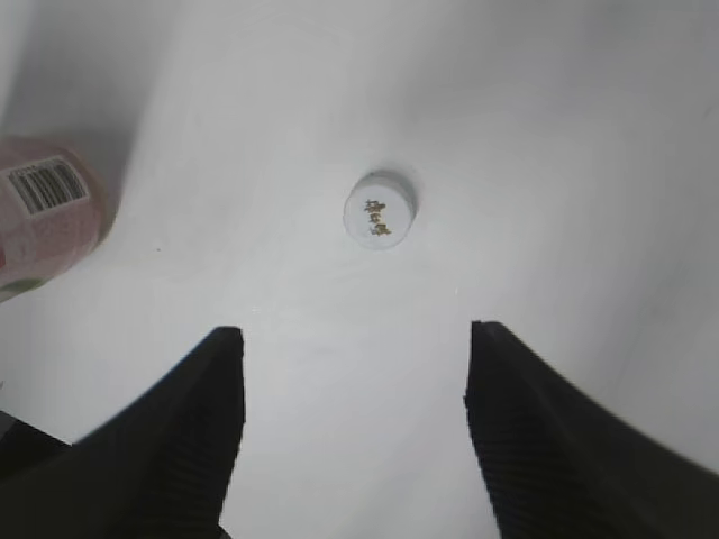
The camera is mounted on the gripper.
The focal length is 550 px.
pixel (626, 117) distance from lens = 0.21 m
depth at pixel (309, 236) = 0.25 m
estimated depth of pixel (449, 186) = 0.23 m
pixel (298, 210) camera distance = 0.24 m
